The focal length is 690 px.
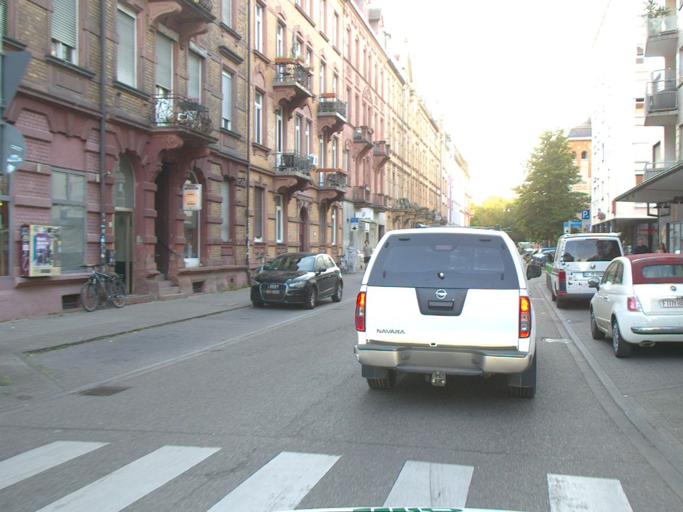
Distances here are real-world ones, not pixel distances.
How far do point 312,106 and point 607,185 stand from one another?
25.0 metres

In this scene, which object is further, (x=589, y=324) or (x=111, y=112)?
(x=111, y=112)

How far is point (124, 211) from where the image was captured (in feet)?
62.1

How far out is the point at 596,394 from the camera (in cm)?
743

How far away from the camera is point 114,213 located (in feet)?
57.5

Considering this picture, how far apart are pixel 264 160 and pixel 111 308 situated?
41.4 feet

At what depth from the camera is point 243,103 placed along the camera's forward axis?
25770mm

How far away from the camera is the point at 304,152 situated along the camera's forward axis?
33.0 meters

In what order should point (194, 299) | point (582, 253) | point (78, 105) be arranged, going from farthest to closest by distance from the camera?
point (194, 299)
point (582, 253)
point (78, 105)

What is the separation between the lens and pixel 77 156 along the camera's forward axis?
16.3m

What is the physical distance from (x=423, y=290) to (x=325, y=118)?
29607 millimetres

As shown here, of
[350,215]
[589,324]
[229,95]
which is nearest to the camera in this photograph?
[589,324]

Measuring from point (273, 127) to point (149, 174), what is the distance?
419 inches

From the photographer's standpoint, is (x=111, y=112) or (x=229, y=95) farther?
(x=229, y=95)

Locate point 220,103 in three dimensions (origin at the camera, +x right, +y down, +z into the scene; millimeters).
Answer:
(-4143, -4996, 23793)

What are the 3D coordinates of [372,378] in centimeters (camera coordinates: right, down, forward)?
(33, 123, 724)

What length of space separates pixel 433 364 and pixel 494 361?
1.91 ft

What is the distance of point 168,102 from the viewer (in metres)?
20.5

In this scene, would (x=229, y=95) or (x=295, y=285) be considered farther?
(x=229, y=95)

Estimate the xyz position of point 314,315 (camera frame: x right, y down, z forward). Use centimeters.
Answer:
(-65, 134, 1646)

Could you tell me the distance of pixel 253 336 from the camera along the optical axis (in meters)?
13.0

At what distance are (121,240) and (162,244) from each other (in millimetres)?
1550

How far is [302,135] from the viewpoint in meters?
32.9
